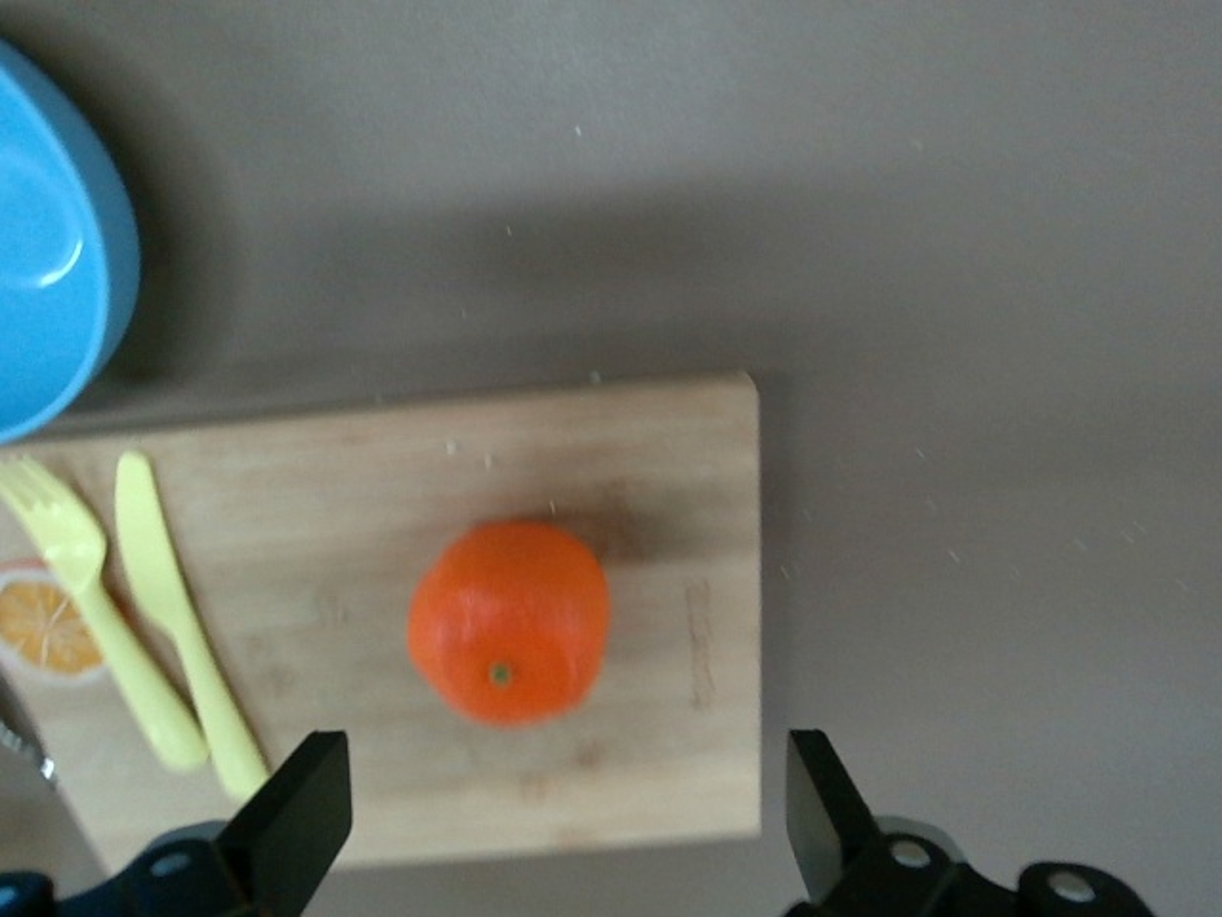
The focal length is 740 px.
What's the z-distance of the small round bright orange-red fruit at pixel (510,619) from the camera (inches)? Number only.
9.6
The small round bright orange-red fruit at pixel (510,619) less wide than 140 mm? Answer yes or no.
yes
